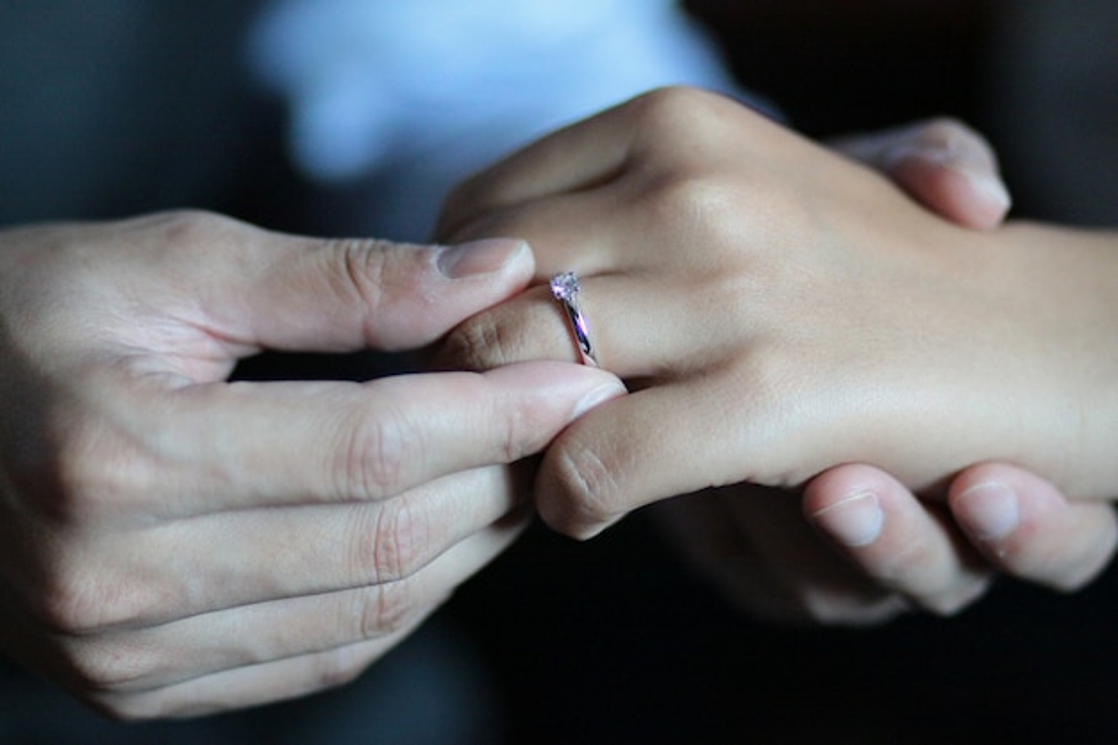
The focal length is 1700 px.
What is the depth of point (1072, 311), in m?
0.308
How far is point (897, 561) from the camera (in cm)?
29.8
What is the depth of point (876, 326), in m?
0.287
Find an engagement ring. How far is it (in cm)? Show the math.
Position in the image: (574, 313)
Endpoints: (561, 274), (595, 367)
Apparent size = sqrt((595 - 561)**2 + (367 - 274)**2) = 99 px
Real size ~ 1.6 cm
Depth = focal length * real size / apparent size = 1700 * 1.6 / 99 = 27.5 cm
